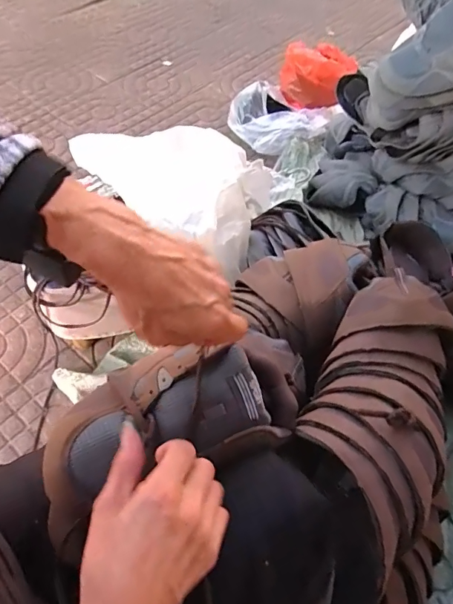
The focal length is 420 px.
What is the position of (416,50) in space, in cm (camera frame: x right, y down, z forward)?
(40.7, -53.8, 88.8)

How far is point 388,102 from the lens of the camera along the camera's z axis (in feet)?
3.271

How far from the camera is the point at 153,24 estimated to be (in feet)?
5.924

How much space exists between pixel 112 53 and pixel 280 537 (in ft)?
6.080

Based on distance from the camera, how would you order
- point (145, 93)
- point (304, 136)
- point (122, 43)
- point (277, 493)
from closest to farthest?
1. point (277, 493)
2. point (304, 136)
3. point (145, 93)
4. point (122, 43)

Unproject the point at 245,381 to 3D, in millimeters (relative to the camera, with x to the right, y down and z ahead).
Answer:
(16, 68, 359)

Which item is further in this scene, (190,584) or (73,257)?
(190,584)

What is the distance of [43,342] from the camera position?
3.008 ft

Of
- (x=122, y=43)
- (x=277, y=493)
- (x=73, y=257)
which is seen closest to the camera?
(x=73, y=257)

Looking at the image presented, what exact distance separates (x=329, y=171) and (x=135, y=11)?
1356mm

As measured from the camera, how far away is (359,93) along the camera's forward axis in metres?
1.172

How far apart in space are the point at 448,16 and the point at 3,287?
1.132 m

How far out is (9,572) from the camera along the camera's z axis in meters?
0.329

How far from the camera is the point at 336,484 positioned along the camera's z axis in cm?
43.9

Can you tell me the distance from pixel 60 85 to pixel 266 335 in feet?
4.771

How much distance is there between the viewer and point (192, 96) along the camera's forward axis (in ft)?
5.050

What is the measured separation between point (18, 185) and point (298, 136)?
4.234 feet

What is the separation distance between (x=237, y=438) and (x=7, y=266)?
87.6cm

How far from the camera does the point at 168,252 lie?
0.866 ft

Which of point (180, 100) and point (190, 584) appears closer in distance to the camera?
point (190, 584)

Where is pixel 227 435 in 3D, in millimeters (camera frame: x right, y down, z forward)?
(1, 113, 352)

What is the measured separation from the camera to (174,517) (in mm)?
255

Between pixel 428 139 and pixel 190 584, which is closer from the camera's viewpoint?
pixel 190 584
